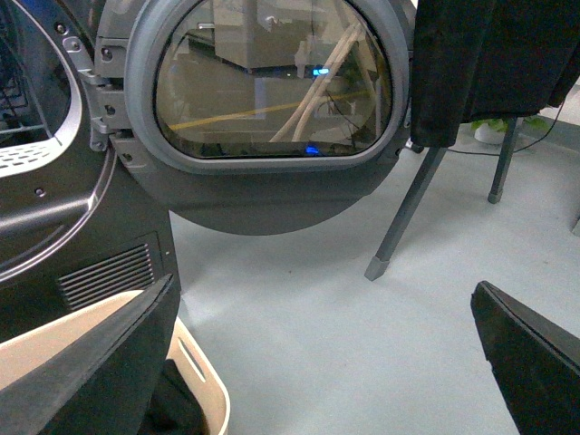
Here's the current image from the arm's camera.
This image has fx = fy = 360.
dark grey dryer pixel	x=54, y=208
